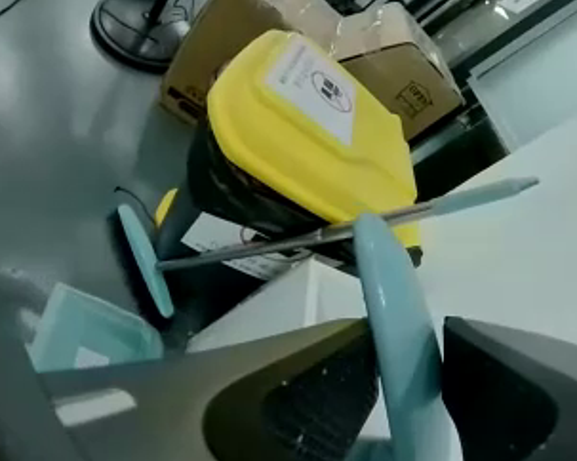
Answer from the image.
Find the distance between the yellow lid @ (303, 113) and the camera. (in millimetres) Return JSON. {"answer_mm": 364}
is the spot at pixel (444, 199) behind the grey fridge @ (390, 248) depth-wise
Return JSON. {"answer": null}
